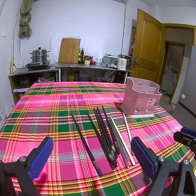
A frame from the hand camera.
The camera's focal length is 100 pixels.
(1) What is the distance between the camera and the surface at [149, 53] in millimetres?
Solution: 1593 mm
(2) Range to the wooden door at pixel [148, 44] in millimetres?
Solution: 1496 mm
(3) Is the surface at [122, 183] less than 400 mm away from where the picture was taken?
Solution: yes
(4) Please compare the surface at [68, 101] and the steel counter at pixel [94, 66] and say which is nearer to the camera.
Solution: the surface at [68, 101]
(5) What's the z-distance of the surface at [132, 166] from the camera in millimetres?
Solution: 190 mm
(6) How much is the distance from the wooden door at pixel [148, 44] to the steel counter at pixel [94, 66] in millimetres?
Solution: 1131 mm
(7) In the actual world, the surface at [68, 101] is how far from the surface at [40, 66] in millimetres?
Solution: 1029 mm
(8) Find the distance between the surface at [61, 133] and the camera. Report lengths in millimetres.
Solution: 260 mm
